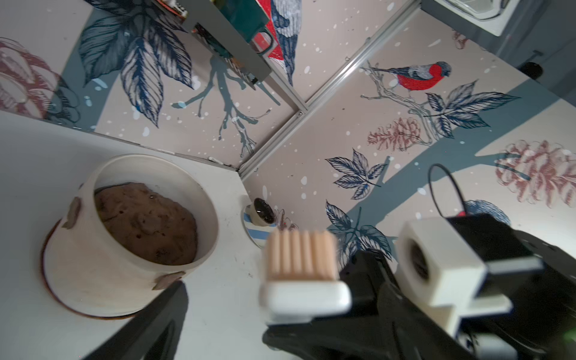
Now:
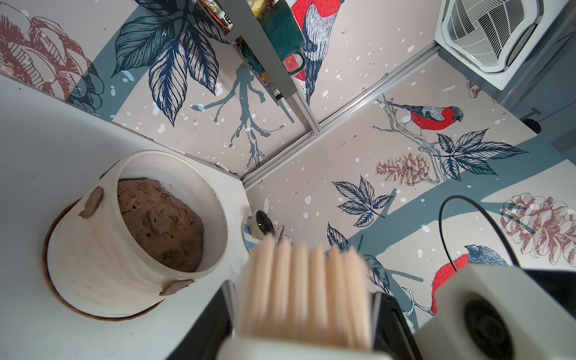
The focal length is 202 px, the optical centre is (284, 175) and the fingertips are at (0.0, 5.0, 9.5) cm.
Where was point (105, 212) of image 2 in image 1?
[85, 221]
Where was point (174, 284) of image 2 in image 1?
[165, 278]
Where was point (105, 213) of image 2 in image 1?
[86, 221]
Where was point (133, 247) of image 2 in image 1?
[117, 250]
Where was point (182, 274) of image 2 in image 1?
[173, 268]
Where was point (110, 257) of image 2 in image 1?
[99, 261]
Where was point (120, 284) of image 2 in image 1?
[114, 285]
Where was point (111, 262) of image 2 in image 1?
[101, 266]
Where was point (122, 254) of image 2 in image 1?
[109, 258]
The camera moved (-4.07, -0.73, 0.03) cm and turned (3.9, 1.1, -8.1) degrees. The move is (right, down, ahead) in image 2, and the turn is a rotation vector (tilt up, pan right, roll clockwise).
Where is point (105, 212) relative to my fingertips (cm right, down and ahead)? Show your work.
Match in image 1: (85, 221)
Lens distortion: small
With the camera's turn undone = (85, 221) rotated by (-3.9, -1.1, 8.1) degrees = (69, 207)
Disparity in x = 69 - 105 = -36 px
Pixels from centre = 69 - 284 = -215 px
Depth = (focal length * move right - pixels from centre * move ahead) / disparity = (202 * (-4.07) - (-215) * 0.03) / (-36) = (-822.14 - (-6.45)) / (-36) = -815.69 / (-36) = 22.7 cm
Right of the camera ~ -20.1 cm
Down from the camera ~ 3.9 cm
Offset = (right, down, depth) - fingertips = (-20.1, 3.9, 22.7) - (0.0, 5.0, 9.5) = (-20.1, -1.1, 13.2) cm
Between the fingers? no
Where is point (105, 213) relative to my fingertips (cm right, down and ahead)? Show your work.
Match in image 1: (86, 221)
Lens distortion: small
With the camera's turn undone = (86, 221) rotated by (-3.9, -1.1, 8.1) degrees = (70, 207)
Disparity in x = 70 - 105 = -35 px
Pixels from centre = 70 - 284 = -214 px
Depth = (focal length * move right - pixels from centre * move ahead) / disparity = (202 * (-4.07) - (-214) * 0.03) / (-35) = (-822.14 - (-6.42)) / (-35) = -815.72 / (-35) = 23.3 cm
Right of the camera ~ -20.6 cm
Down from the camera ~ 4.1 cm
Offset = (right, down, depth) - fingertips = (-20.6, 4.1, 23.3) - (0.0, 5.0, 9.5) = (-20.6, -0.9, 13.8) cm
Between the fingers? no
